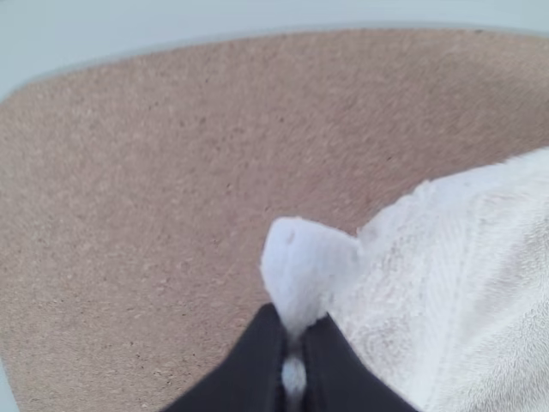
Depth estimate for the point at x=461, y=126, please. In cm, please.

Maybe 17.3 centimetres.

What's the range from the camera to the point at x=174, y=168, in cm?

About 16.0 centimetres from the camera.

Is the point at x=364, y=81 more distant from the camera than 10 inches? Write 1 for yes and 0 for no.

0

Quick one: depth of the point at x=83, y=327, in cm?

Somewhere near 16.0 centimetres.

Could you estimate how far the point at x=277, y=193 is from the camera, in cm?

It's 16.5 centimetres away.

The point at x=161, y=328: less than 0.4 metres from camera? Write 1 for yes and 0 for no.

1

